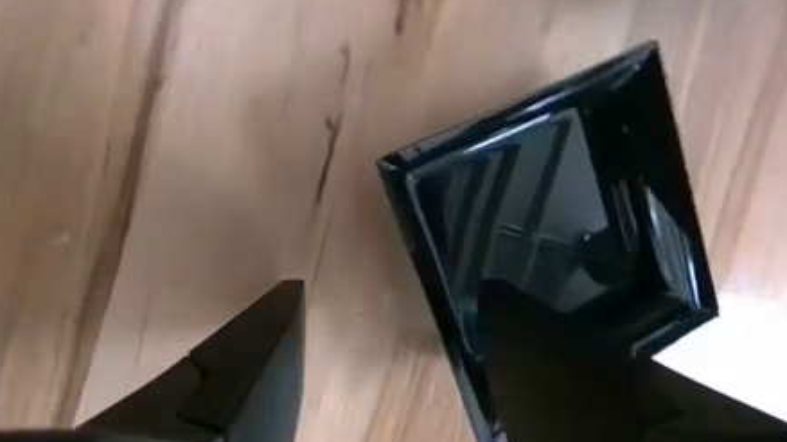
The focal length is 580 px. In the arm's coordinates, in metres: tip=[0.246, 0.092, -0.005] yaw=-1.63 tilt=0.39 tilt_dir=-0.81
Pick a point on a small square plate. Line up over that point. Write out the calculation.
Small square plate: pixel (548, 245)
Where the gripper would land: (382, 289)
Offset right in the image ≈ 0.035 m
Offset up in the image ≈ 0.009 m
Image right, in the arm's axes = (cos(yaw), sin(yaw)) = (cos(-1.63), sin(-1.63)) = (-0.059, -0.998)
Image up, in the arm's axes = (-sin(yaw), cos(yaw)) = (0.998, -0.059)
Move = offset right × image right + offset up × image up = 0.035 × (-0.059, -0.998) + 0.009 × (0.998, -0.059) = (0.007, -0.035) m
New position = tip + move = (0.246, 0.092) + (0.007, -0.035) = (0.253, 0.057) m
Length of the move = √(0.007² + (-0.035)²) = 0.036 m
Lined up before moving (within 0.02 m)? 0.036 ≥ 0.02, so no
